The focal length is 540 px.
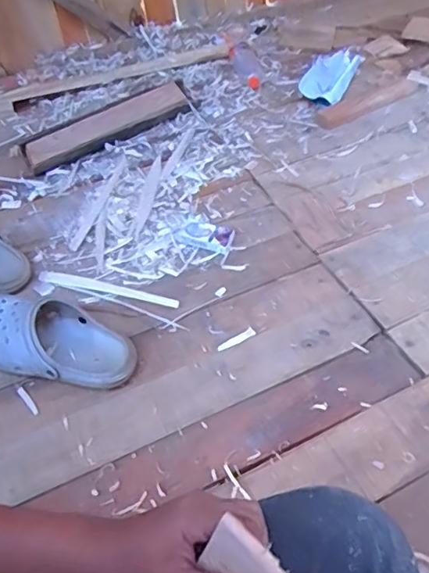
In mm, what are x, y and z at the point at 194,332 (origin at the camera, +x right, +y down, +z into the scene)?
(-31, 71, 862)

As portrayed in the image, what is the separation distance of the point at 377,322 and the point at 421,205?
1.020 feet

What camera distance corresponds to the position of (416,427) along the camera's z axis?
0.749 metres

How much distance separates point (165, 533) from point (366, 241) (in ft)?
2.326

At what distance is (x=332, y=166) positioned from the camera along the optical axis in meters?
1.106

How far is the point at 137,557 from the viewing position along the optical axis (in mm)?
381

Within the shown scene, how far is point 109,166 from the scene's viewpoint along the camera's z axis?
1137mm

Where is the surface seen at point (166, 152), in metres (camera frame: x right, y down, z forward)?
(-0.107, -0.295, 1.156)

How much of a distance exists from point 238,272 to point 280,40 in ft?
2.861

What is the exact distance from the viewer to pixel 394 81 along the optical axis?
130.8 cm

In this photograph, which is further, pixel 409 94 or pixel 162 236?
pixel 409 94

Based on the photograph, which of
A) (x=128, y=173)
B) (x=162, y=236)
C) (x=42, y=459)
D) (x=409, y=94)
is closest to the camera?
(x=42, y=459)

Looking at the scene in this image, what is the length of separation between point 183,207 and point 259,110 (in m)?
0.381

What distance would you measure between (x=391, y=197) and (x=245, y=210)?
0.289 m

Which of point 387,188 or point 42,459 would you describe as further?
point 387,188

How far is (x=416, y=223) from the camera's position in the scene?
39.80 inches

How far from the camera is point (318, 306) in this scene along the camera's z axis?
0.886m

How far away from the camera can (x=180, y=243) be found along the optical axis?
97.4 cm

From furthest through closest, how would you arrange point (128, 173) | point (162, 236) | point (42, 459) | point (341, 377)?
point (128, 173) > point (162, 236) > point (341, 377) > point (42, 459)

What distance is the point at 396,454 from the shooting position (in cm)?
72.4

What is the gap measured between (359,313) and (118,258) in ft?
1.395

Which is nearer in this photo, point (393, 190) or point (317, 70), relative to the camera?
point (393, 190)

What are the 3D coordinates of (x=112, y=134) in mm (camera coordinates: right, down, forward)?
(-230, -342, 1172)
